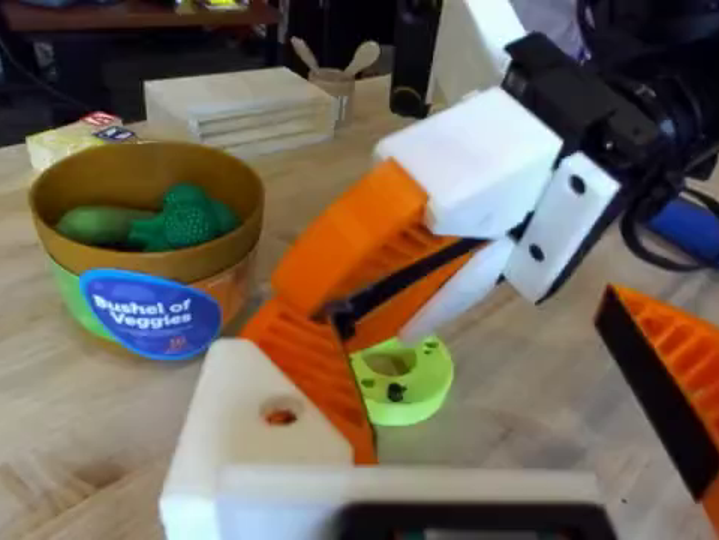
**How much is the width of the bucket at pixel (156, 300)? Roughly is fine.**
About 11 centimeters, judging by the image.

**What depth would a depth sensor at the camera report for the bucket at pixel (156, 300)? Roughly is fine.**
Depth: 31 centimeters.

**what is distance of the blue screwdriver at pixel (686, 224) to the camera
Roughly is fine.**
56 centimeters, roughly.

